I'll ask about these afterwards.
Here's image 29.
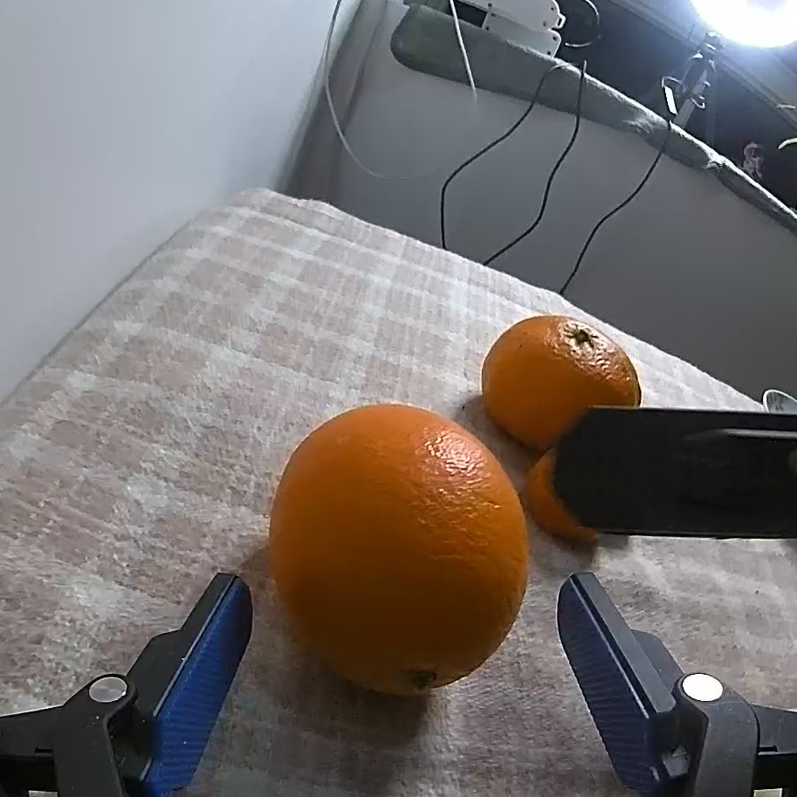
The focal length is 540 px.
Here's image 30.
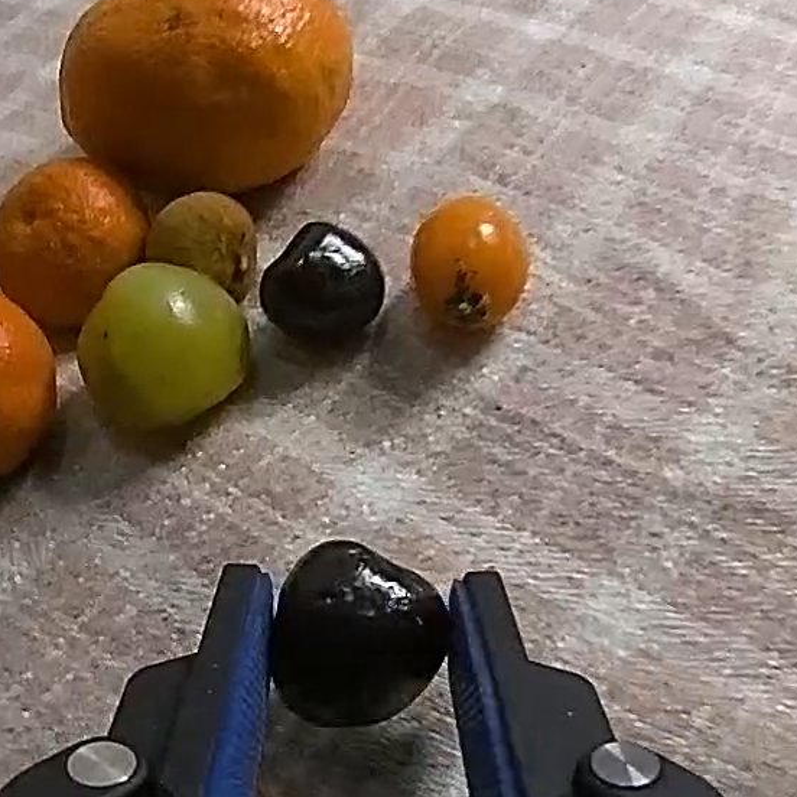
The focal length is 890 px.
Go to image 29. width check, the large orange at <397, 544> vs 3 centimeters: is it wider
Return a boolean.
true
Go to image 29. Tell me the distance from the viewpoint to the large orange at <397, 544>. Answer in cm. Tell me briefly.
Close to 10.1 centimeters.
